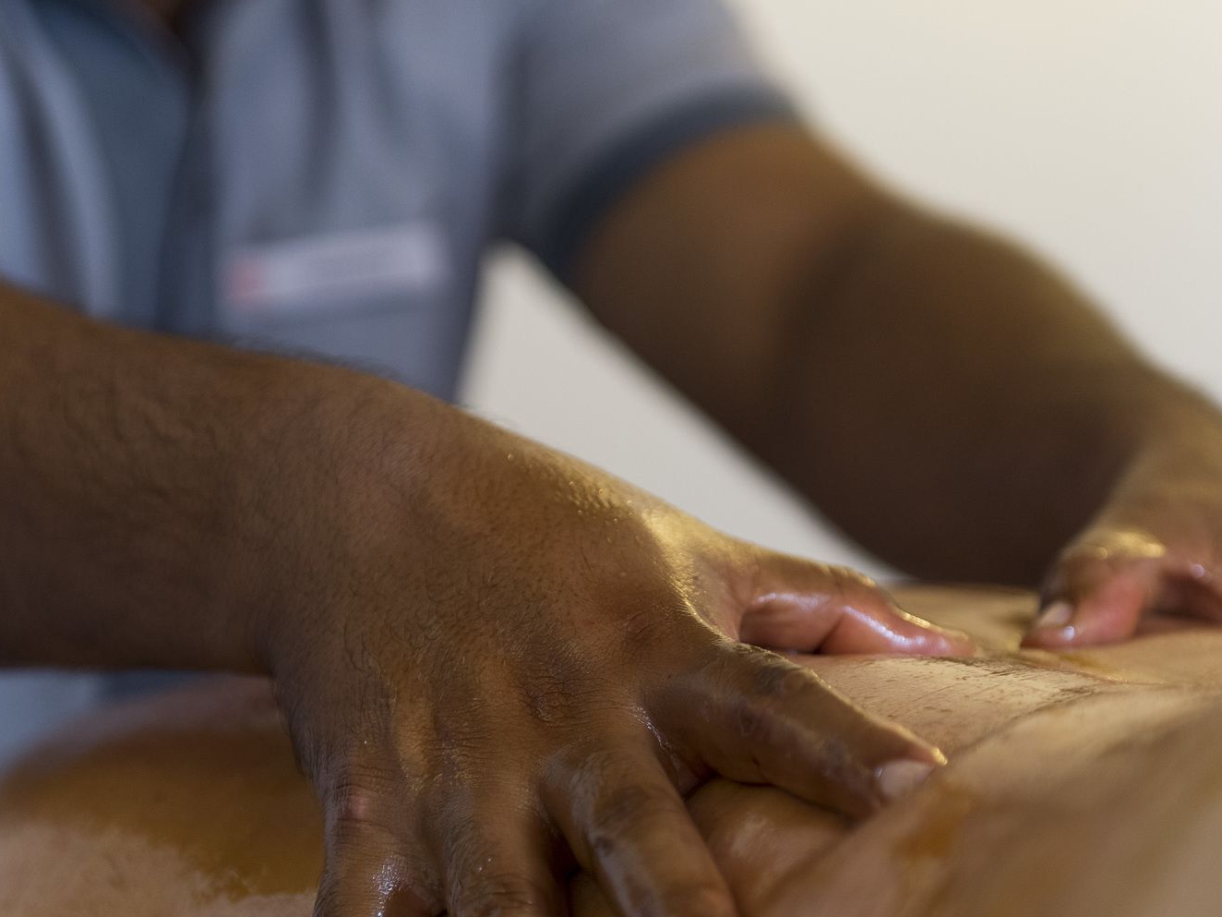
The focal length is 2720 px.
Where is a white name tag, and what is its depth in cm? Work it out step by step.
Position in the image: (339, 269)
Opposite edges: (226, 285), (446, 254)
Size in the image = √((446 − 226)² + (285 − 254)²) = 222 px
Real size ≈ 7.0 cm
Distance = focal length × real size ÷ size in the image = 2720 × 7.0 ÷ 222 = 85.8 cm
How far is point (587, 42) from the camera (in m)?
0.902
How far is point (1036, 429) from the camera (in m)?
0.697
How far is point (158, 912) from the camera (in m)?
0.483
